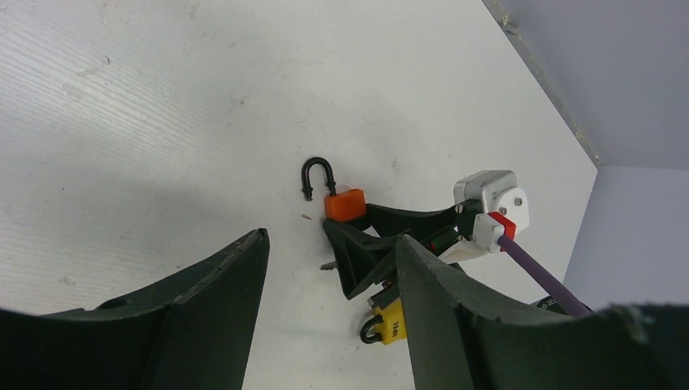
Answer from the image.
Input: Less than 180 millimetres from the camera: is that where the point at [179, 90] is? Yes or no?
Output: No
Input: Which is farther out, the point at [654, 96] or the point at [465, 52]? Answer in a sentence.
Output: The point at [654, 96] is deeper.
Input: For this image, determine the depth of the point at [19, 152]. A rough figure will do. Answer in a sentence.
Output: It's about 217 millimetres away.
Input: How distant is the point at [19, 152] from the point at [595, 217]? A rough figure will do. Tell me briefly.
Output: Just about 1017 millimetres.
